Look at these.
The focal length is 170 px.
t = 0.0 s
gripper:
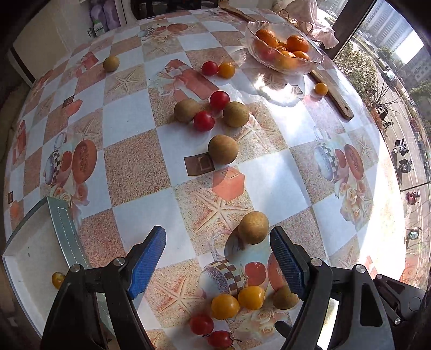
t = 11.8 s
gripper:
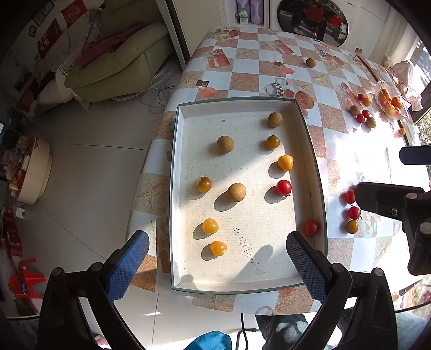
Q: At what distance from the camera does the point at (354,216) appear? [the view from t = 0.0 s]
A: about 15.7 cm
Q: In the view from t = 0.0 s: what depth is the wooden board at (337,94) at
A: about 19.2 cm
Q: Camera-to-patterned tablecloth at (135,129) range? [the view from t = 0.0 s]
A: about 15.5 cm
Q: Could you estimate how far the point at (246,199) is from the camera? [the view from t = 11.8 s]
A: about 23.5 cm
